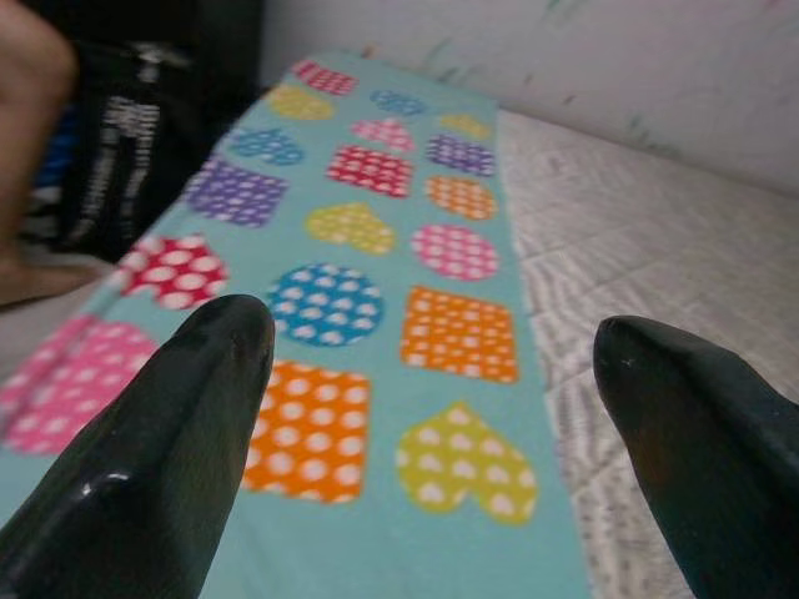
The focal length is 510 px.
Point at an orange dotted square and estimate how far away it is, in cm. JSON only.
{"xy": [453, 333], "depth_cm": 58.9}
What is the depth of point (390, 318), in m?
0.582
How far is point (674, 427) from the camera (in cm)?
7.5
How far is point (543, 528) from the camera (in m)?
0.422
